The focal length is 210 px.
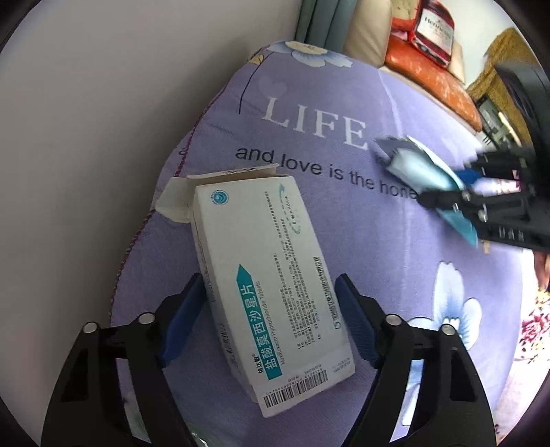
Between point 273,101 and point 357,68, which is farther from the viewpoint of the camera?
point 357,68

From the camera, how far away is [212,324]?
0.114 metres

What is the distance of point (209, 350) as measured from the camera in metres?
0.108

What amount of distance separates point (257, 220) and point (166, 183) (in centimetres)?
8.2

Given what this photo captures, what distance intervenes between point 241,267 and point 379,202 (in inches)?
5.01

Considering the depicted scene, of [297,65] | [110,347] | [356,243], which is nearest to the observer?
[110,347]

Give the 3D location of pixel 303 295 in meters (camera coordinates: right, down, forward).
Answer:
(0.017, 0.036, 0.101)

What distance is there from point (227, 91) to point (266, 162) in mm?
100

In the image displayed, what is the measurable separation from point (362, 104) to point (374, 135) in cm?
5.0

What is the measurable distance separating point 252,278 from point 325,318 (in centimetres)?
4.4

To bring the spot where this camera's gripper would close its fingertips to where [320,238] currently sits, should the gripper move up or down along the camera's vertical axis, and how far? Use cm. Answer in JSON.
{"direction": "up", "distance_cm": 2.5}

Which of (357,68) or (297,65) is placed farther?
(357,68)

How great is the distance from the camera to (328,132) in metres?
0.178

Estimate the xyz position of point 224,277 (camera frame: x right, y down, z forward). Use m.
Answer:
(-0.021, 0.025, 0.094)

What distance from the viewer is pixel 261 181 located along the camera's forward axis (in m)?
0.121

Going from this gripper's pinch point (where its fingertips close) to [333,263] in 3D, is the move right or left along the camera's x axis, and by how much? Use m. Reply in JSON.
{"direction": "right", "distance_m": 0.044}

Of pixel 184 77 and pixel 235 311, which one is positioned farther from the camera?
pixel 184 77

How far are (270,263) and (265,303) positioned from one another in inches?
0.79

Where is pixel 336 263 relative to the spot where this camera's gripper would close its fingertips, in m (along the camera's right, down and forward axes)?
(0.046, -0.008, 0.007)

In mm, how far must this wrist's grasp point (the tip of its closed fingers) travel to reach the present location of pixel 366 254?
73

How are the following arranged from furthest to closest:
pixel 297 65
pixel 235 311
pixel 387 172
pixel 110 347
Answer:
pixel 297 65
pixel 387 172
pixel 235 311
pixel 110 347

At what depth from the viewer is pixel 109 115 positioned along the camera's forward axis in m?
0.115

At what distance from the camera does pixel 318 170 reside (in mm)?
162

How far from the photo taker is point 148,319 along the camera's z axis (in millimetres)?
70

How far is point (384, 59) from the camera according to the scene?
574 millimetres

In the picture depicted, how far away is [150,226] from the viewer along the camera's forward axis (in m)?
0.128

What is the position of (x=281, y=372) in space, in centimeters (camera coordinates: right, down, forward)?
(0.6, 7.0, 8.2)
